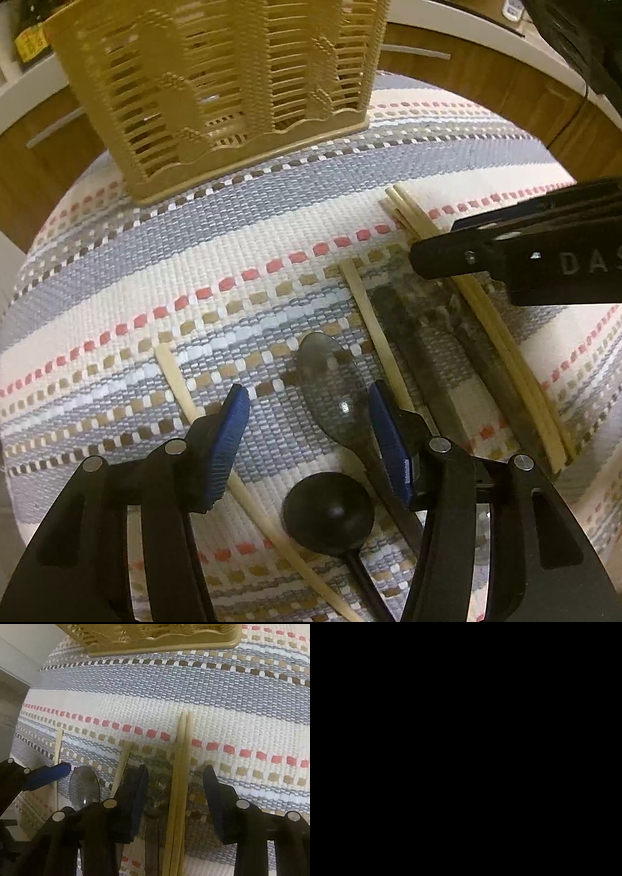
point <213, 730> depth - 5.1 in
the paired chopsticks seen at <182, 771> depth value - 5.2 in
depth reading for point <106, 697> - 6.8 in
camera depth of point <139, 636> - 5.4 in
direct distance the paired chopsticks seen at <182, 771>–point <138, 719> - 2.4 in
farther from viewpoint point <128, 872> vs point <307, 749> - Point <128, 872>
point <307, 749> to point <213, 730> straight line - 3.1 in
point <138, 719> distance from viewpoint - 6.1 in
